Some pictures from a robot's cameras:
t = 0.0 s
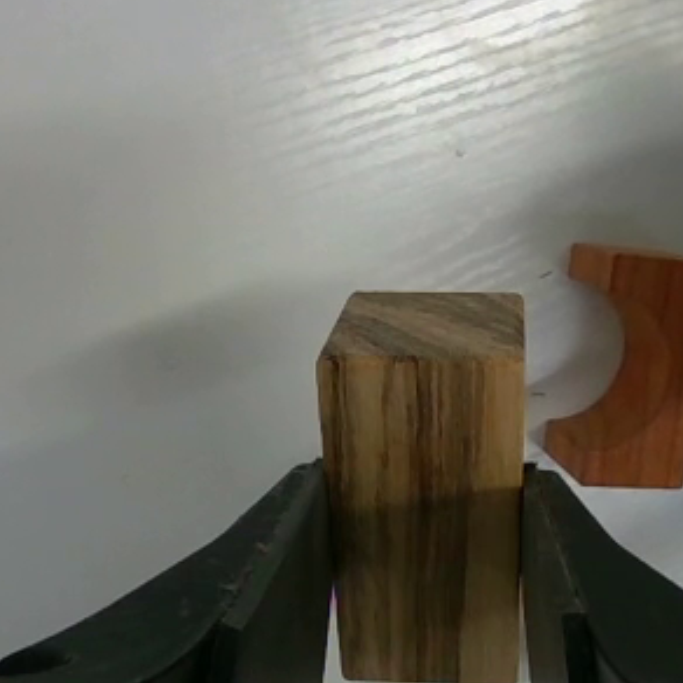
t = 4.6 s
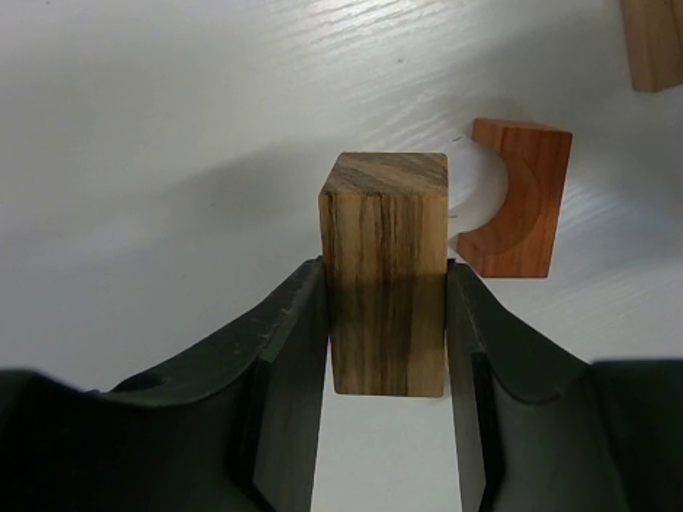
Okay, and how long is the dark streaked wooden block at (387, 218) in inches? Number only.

2.5

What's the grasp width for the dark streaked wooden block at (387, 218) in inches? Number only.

1.1

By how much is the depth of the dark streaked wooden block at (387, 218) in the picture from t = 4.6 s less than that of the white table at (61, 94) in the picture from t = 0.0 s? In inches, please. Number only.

3.1

